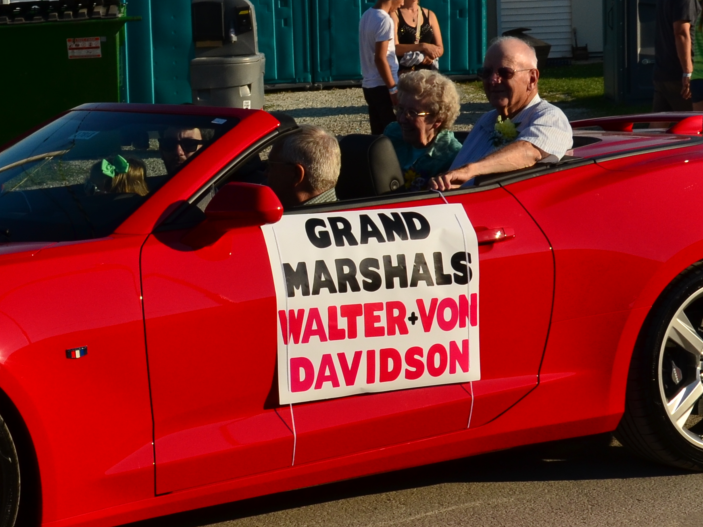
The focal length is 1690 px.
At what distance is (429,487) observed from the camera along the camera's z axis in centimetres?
572

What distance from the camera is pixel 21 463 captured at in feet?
15.0

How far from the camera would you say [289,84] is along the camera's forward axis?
27.1 metres

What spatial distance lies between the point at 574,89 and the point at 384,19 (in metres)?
13.3

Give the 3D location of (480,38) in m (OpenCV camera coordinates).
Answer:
(2.02, -3.57, 27.40)

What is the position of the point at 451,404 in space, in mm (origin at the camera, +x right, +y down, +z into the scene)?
(305, 436, 5282)

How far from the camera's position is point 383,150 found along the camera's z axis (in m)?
5.54

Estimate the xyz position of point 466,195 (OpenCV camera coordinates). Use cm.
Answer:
(36, -21, 542)

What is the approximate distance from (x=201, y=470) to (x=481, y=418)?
99 cm

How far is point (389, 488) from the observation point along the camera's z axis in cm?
571

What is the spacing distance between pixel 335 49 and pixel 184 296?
2242cm

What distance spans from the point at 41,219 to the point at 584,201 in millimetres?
1771

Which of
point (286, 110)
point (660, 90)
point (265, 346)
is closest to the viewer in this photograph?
point (265, 346)

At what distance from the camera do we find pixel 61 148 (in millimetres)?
5456

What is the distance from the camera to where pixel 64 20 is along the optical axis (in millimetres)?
16100

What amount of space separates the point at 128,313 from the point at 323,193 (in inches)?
34.1

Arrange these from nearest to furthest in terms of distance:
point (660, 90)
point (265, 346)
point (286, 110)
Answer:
point (265, 346), point (660, 90), point (286, 110)

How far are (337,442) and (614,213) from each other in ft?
4.11

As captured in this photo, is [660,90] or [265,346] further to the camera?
[660,90]

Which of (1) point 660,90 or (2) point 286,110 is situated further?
(2) point 286,110

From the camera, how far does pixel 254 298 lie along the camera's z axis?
193 inches

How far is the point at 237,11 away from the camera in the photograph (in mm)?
18052
